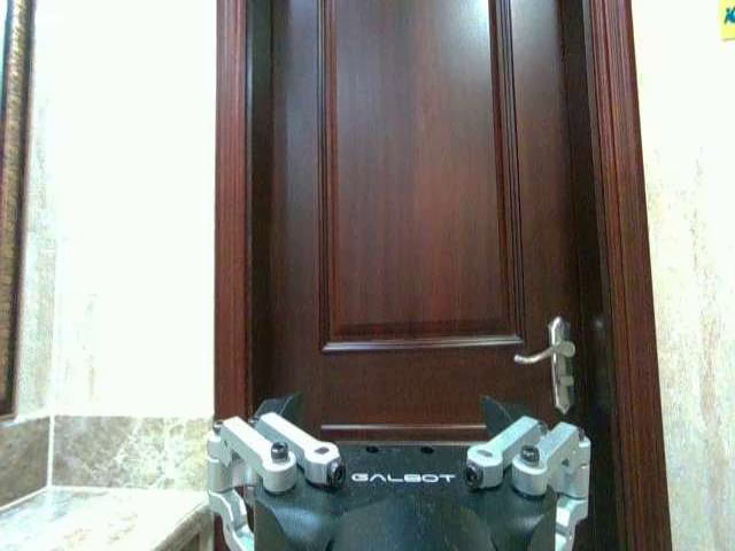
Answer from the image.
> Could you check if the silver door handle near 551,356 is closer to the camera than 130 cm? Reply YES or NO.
YES
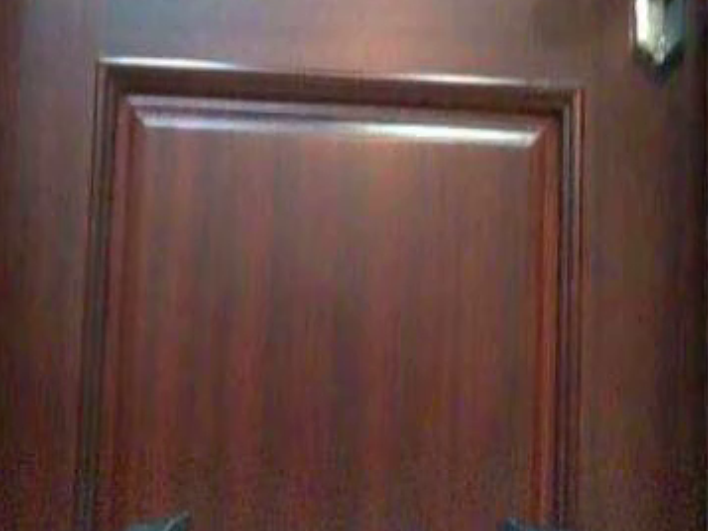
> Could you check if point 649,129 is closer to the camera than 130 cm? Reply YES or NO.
YES
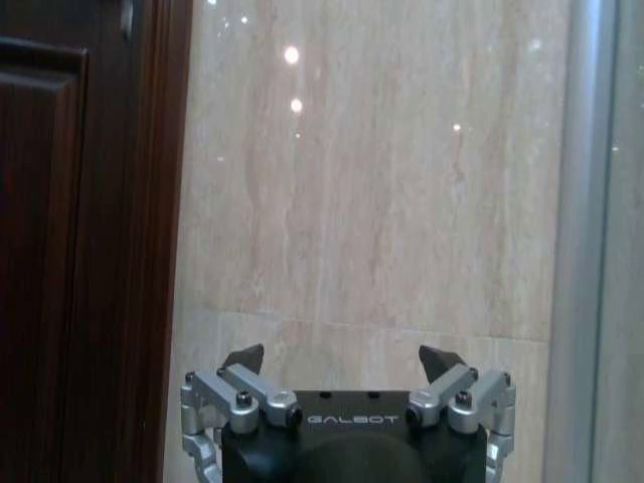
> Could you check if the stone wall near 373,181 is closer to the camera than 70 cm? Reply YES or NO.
YES
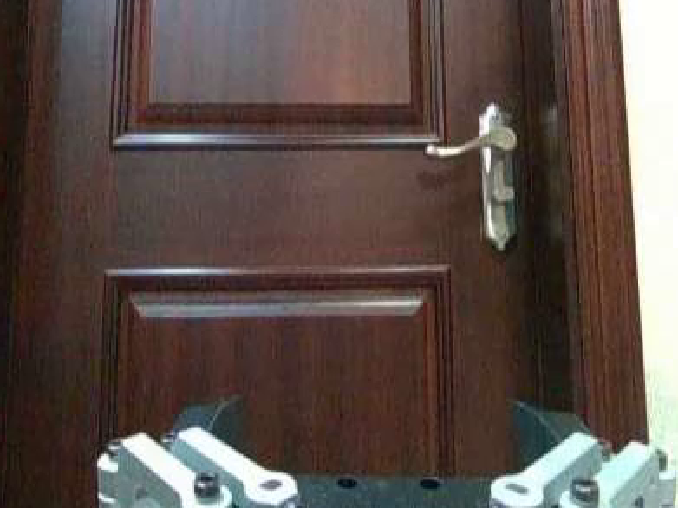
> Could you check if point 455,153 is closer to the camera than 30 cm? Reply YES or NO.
NO
